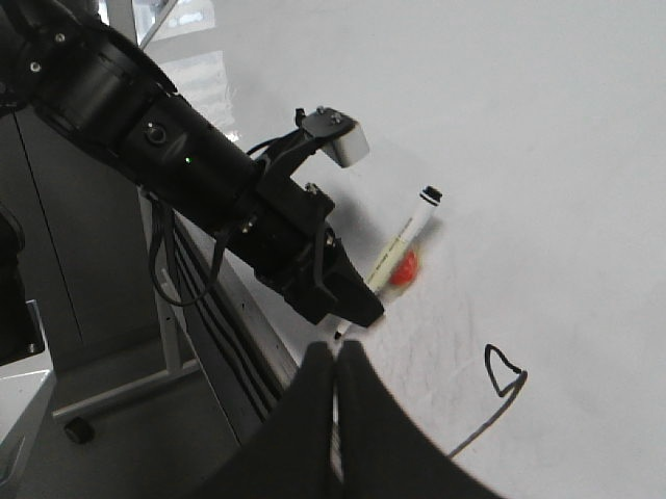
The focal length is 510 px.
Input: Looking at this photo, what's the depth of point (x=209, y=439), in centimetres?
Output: 123.1 centimetres
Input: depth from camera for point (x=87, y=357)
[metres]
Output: 1.352 metres
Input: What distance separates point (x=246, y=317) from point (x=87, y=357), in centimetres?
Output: 108.0 centimetres
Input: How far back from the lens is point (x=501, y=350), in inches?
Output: 12.9 inches
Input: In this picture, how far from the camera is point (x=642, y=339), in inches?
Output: 11.2 inches
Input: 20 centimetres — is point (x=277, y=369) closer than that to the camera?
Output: No
